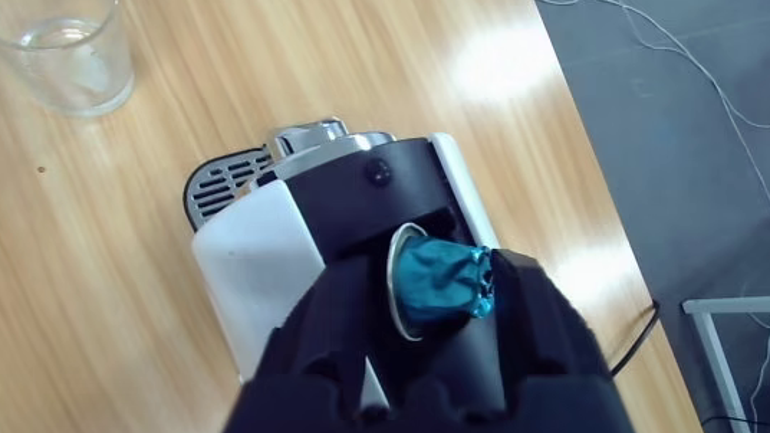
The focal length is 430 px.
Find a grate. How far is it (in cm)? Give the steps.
Position in the image: (216, 180)
Opposite edges: (186, 212), (252, 148)
Size in the image = sqrt((252 - 186)^2 + (212 - 148)^2) = 92 px
Actual size ≈ 6.4 cm
Distance from the camera = focal length * actual size / size in the image = 430 * 6.4 / 92 = 29.9 cm
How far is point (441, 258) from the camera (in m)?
0.120
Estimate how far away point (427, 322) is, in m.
0.117
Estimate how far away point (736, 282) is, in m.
1.889
